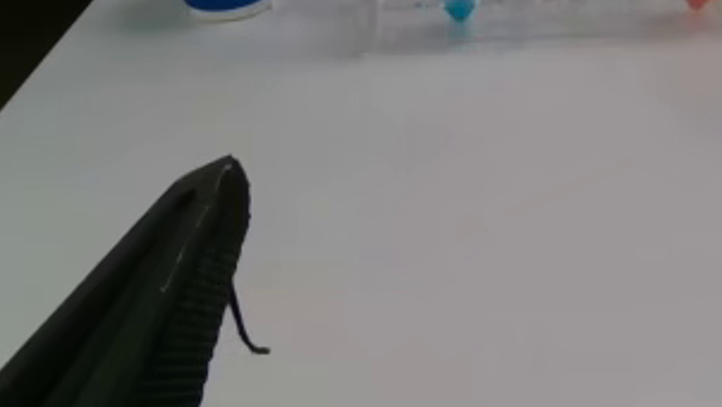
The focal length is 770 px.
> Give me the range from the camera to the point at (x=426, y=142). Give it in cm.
39.4
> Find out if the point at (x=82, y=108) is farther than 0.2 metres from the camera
Yes
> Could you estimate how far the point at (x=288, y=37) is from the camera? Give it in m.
0.504
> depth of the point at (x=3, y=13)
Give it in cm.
254.0
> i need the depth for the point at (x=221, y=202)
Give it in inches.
4.3
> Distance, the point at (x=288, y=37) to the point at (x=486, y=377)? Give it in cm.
29.8
